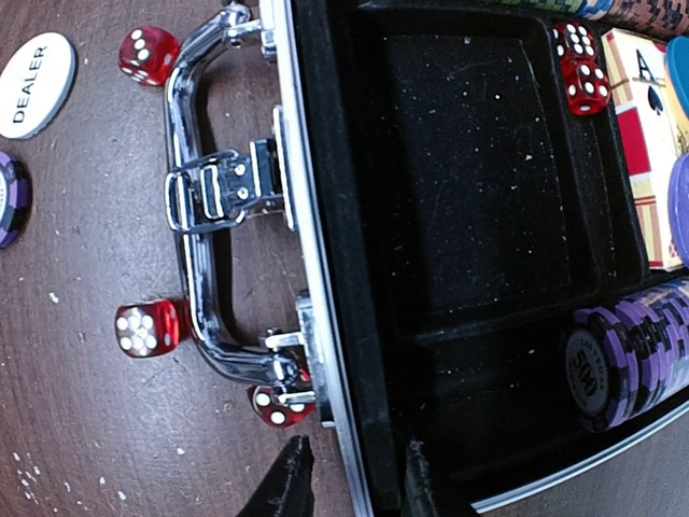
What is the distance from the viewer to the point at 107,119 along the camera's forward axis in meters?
0.104

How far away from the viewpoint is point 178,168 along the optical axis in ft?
0.301

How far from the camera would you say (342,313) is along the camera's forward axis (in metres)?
0.074

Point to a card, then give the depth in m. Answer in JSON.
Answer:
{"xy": [646, 140], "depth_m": 0.093}

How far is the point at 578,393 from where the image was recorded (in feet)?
0.309

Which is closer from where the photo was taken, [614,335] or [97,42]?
[614,335]

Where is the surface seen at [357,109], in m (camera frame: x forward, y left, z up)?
(0.103, -0.002, 0.044)

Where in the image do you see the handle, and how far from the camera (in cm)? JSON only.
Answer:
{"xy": [194, 194], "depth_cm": 9.1}

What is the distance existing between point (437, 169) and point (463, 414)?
0.249 feet

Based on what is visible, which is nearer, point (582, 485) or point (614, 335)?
point (614, 335)

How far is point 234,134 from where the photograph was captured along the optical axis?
10.8 cm

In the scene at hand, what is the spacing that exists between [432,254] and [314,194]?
1.90 inches

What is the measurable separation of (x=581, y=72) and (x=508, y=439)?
0.120m

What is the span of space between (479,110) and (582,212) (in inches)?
1.91

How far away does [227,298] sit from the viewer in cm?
10.8

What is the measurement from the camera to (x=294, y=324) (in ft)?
0.362

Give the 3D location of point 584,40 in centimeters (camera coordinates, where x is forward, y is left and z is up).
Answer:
(9.5, -8.3, 7.6)

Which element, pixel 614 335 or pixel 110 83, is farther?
pixel 110 83

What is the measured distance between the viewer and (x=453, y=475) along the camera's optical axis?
0.085 metres
